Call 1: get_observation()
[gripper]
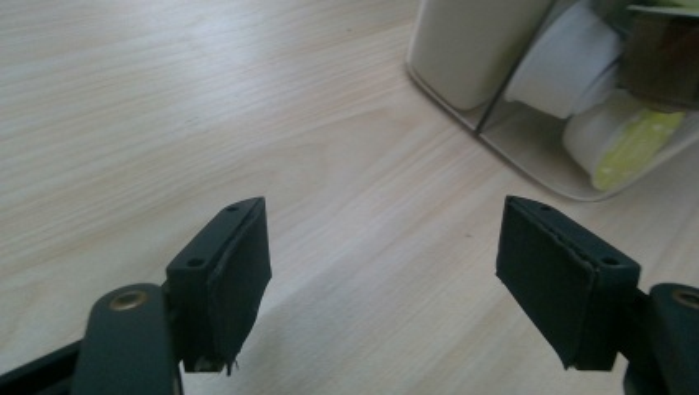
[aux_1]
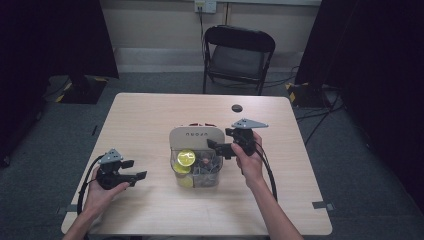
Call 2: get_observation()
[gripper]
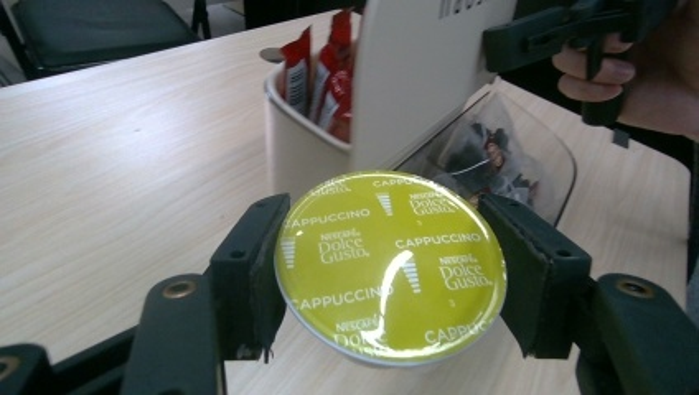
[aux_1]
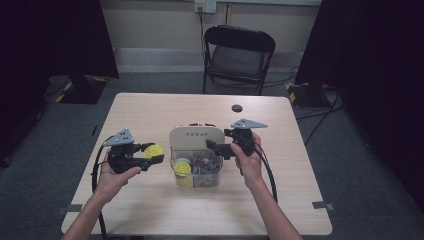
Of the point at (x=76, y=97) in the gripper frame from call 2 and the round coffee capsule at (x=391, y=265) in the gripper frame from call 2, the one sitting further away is the point at (x=76, y=97) in the gripper frame from call 2.
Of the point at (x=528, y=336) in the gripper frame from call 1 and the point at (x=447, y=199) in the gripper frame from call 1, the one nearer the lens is the point at (x=528, y=336) in the gripper frame from call 1.
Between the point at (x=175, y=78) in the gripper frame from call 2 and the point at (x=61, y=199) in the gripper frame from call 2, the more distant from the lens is the point at (x=175, y=78) in the gripper frame from call 2.
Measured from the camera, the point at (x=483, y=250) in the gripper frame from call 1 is 17 cm away.
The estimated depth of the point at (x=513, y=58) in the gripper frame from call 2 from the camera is 20 cm.
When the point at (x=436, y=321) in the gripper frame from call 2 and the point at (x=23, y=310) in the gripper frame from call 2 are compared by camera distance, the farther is the point at (x=23, y=310) in the gripper frame from call 2.
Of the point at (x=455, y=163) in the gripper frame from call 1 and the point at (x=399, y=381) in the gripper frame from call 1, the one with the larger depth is the point at (x=455, y=163) in the gripper frame from call 1.
